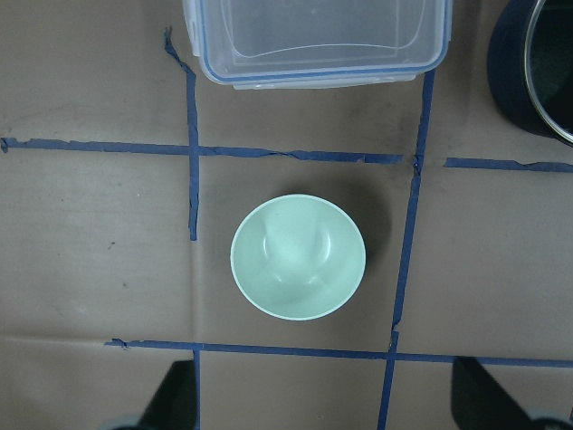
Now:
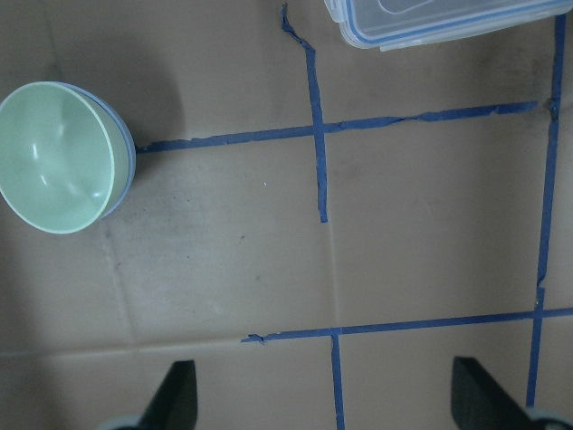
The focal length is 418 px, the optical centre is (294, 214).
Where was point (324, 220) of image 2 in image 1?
[193, 238]
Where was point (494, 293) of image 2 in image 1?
[351, 331]
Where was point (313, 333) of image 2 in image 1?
[175, 346]
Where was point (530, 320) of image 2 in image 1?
[384, 361]
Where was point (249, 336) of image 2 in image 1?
[113, 340]
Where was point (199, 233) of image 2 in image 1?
[70, 233]
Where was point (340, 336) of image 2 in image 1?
[201, 352]
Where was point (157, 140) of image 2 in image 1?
[36, 137]
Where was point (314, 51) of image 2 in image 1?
[195, 76]
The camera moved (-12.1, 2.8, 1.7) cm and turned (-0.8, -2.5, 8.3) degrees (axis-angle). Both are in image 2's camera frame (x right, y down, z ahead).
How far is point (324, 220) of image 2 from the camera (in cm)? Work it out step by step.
Match in image 1: (193, 238)
Lens distortion: small
With the camera's turn undone = (193, 238) rotated by (0.8, 2.5, -8.3) degrees = (216, 245)
Disparity in x = 216 - 324 = -108 px
Pixels from centre = 216 - 294 = -78 px
Depth = (focal length · move right - pixels from centre · move ahead) / disparity = (418 · (-12.1) - (-78) · 1.7) / (-108) = (-5057.8 - (-132.6)) / (-108) = -4925.2 / (-108) = 45.6 cm
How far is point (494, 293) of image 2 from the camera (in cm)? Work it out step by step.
Match in image 1: (351, 331)
Lens distortion: small
With the camera's turn undone = (351, 331) rotated by (0.8, 2.5, -8.3) degrees = (385, 315)
Disparity in x = 385 - 494 = -109 px
Pixels from centre = 385 - 294 = 91 px
Depth = (focal length · move right - pixels from centre · move ahead) / disparity = (418 · (-12.1) - 91 · 1.7) / (-109) = (-5057.8 - 154.7) / (-109) = -5212.5 / (-109) = 47.8 cm
